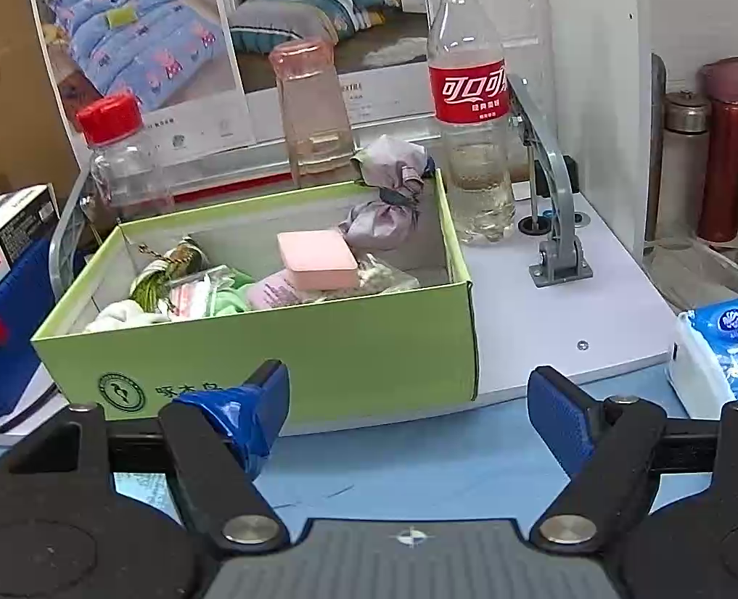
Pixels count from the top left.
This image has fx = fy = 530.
The pink sponge @ 316,259 is more remote from the camera than the green box @ 301,346 by 5.4 cm.
The point at 533,77 is more remote from the camera than the point at 593,373 by 19.7 cm.
The point at 420,38 is more remote from the camera than the worktop @ 607,302 by 11.8 cm.
The point at 221,75 is more remote from the camera than the point at 557,364 by 15.7 cm.
